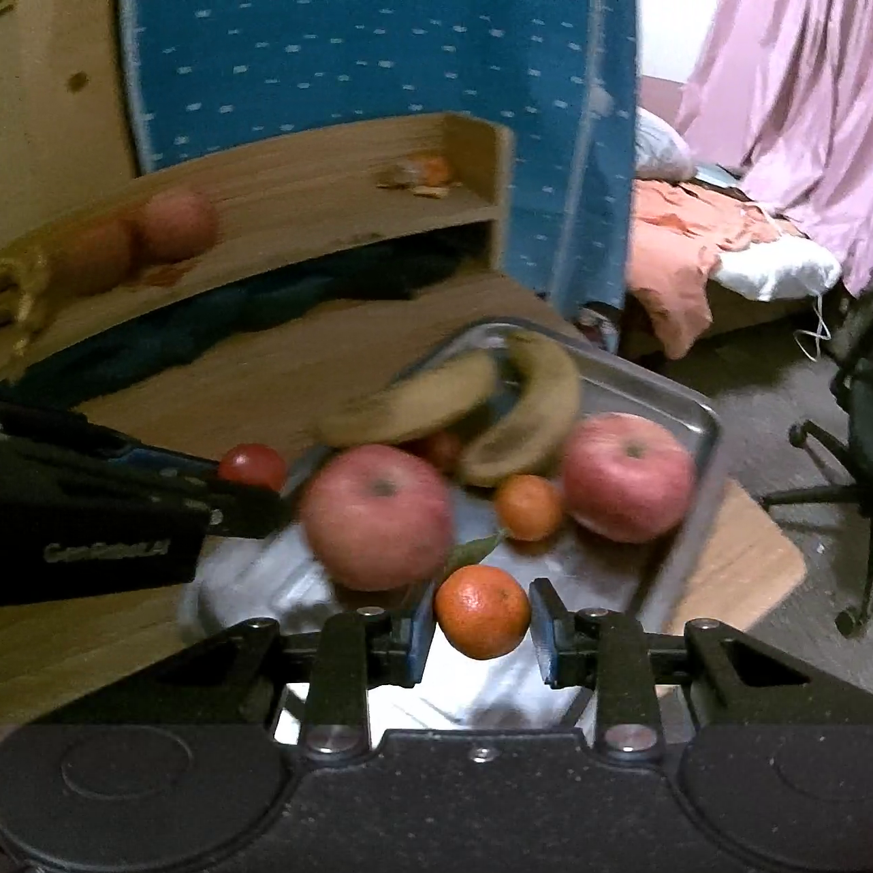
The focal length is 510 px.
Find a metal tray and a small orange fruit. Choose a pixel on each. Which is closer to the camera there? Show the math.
Metal tray: at (247, 579), depth ≈ 23.9 cm
Small orange fruit: at (482, 610), depth ≈ 13.3 cm
Compare the depths: 13.3 < 23.9
Closer to the camera: small orange fruit
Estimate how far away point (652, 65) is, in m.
1.93
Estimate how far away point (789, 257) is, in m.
1.33
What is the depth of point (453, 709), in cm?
20.4
